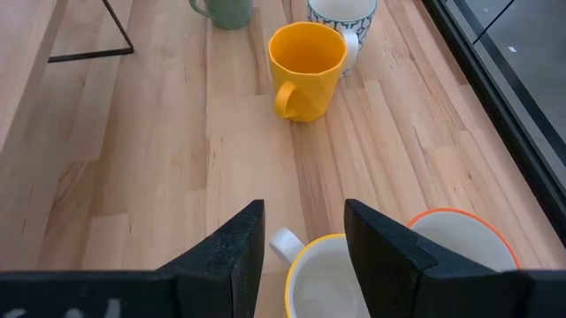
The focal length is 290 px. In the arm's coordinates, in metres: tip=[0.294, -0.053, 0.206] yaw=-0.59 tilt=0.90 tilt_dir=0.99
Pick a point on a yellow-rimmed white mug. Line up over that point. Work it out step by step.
Yellow-rimmed white mug: at (323, 291)
Spot straight below the gripper: (301, 266)
Offset right in the picture ≈ 0.023 m
Offset up in the picture ≈ -0.007 m
Picture right, in the arm's axes = (cos(yaw), sin(yaw)) = (cos(-0.59), sin(-0.59)) = (0.831, -0.556)
Picture up, in the arm's axes = (-sin(yaw), cos(yaw)) = (0.556, 0.831)
Move = offset right × picture right + offset up × picture up = 0.023 × (0.831, -0.556) + (-0.007) × (0.556, 0.831) = (0.015, -0.019) m
New position = tip + move = (0.294, -0.053) + (0.015, -0.019) = (0.309, -0.072) m
Length of the move = √(0.015² + (-0.019)²) = 0.024 m
Lined up already (within 0.02 m)? 0.024 ≥ 0.02, so no
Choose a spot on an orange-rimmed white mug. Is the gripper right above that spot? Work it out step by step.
Orange-rimmed white mug: at (448, 225)
Spot straight below the gripper: (301, 266)
Offset right in the picture ≈ 0.119 m
Offset up in the picture ≈ 0.033 m
Picture right, in the arm's axes = (cos(yaw), sin(yaw)) = (cos(-0.59), sin(-0.59)) = (0.831, -0.556)
Picture up, in the arm's axes = (-sin(yaw), cos(yaw)) = (0.556, 0.831)
Move = offset right × picture right + offset up × picture up = 0.119 × (0.831, -0.556) + 0.033 × (0.556, 0.831) = (0.117, -0.039) m
New position = tip + move = (0.294, -0.053) + (0.117, -0.039) = (0.411, -0.092) m
Length of the move = √(0.117² + (-0.039)²) = 0.123 m
Lined up (within 0.02 m)? 0.123 ≥ 0.02, so no
